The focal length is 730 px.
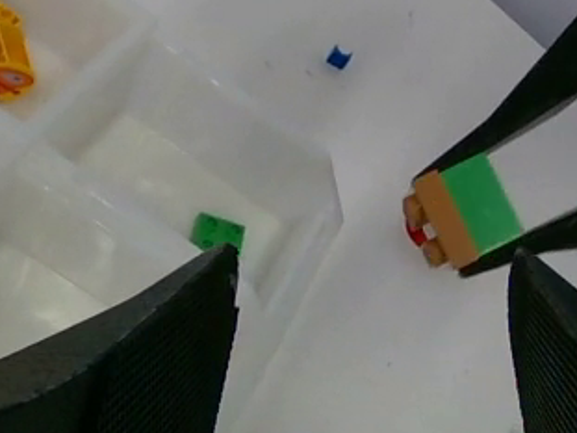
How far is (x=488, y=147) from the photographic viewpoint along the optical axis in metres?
0.246

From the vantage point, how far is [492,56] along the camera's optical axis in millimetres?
717

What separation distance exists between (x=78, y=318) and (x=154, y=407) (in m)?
0.350

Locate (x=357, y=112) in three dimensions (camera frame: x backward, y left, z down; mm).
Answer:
(-604, -58, -87)

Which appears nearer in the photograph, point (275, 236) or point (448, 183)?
point (448, 183)

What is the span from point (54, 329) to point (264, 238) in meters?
0.147

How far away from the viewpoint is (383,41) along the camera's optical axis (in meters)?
0.656

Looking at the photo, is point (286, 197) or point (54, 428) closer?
point (54, 428)

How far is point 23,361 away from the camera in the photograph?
9.4 cm

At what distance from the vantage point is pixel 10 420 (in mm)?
71

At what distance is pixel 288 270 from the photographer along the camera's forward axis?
46.2 cm

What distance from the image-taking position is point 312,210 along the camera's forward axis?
1.644ft

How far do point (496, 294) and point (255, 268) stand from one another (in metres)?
0.211

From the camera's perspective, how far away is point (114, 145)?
1.630 feet

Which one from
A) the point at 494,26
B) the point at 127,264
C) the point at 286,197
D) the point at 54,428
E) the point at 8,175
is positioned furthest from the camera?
the point at 494,26

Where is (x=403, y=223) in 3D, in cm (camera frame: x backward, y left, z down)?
(-57.3, -9.2, 0.6)

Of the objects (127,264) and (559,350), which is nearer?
(559,350)

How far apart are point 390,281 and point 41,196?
0.859 ft

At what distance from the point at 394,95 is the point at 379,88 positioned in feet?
0.051

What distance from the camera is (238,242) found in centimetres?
49.5

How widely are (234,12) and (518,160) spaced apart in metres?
0.294

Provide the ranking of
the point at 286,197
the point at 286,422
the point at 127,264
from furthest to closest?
1. the point at 286,197
2. the point at 286,422
3. the point at 127,264

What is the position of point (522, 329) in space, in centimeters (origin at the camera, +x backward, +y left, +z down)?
(-12.8, -4.2, 2.1)
